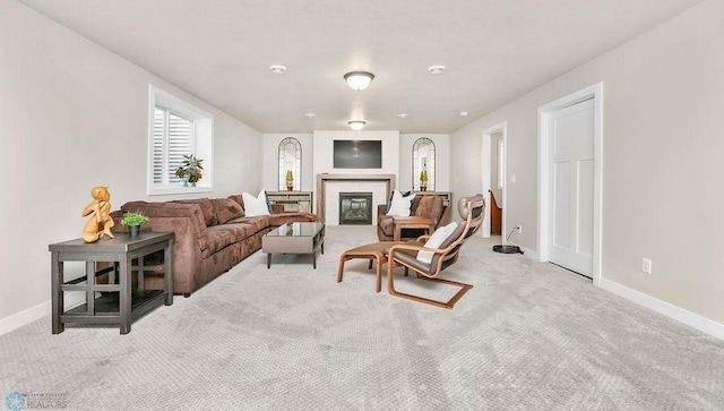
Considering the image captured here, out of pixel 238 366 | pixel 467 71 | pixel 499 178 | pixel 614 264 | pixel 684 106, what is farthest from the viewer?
pixel 499 178

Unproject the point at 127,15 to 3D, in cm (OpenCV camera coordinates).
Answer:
(-187, -151, 267)

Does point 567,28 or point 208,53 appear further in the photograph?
point 208,53

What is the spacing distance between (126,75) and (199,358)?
3.26 m

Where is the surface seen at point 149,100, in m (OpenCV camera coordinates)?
(-2.56, -1.27, 4.04)

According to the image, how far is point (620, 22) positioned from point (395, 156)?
578 cm

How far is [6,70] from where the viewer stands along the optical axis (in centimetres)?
238

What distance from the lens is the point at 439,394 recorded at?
1.59 metres

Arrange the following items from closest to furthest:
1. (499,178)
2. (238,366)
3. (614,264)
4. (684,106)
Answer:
(238,366)
(684,106)
(614,264)
(499,178)

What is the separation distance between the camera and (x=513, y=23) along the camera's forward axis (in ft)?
9.02

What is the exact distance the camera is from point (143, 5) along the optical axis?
251 cm

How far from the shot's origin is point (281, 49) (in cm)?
332

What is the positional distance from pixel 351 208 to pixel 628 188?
622cm

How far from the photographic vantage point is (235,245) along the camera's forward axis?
4188mm

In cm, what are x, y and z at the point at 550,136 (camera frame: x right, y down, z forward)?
(249, -91, 443)

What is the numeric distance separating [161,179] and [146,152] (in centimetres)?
77

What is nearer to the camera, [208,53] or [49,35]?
[49,35]

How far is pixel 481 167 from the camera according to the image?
6.74 m

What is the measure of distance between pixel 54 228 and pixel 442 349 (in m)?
3.20

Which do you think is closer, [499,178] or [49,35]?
[49,35]

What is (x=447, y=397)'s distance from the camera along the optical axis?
1567mm

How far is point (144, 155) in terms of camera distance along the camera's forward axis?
3.95 meters

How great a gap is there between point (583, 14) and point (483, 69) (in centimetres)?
130
